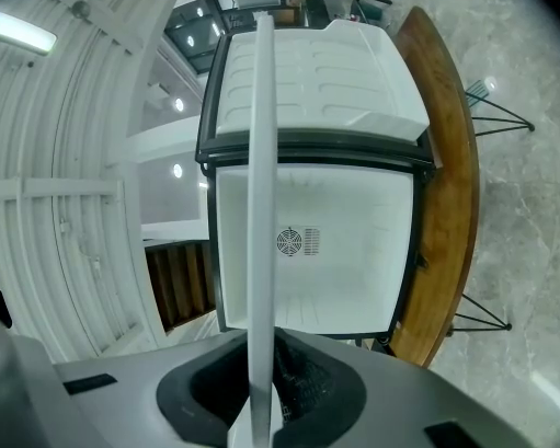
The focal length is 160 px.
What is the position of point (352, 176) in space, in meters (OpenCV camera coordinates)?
(0.144, -0.096, 0.320)

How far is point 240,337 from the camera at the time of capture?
79mm

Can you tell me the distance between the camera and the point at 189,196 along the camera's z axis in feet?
8.86

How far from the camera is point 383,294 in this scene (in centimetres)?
37.9

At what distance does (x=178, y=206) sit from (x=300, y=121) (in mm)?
3053

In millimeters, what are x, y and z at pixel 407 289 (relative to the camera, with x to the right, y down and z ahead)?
(330, 156, 351)

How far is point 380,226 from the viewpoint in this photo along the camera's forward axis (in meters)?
0.43

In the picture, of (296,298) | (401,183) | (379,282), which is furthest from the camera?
(296,298)

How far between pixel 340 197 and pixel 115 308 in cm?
233.1

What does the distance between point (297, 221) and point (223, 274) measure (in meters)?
0.29

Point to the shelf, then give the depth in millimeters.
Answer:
[259,217], 70 millimeters

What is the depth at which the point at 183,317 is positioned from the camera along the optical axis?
207.7cm

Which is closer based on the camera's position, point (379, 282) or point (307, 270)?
point (379, 282)

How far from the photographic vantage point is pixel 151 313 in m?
1.48

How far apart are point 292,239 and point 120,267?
1.97 meters

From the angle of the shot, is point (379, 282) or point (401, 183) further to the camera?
point (379, 282)

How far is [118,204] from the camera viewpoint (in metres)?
1.24

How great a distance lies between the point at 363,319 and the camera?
0.36 m
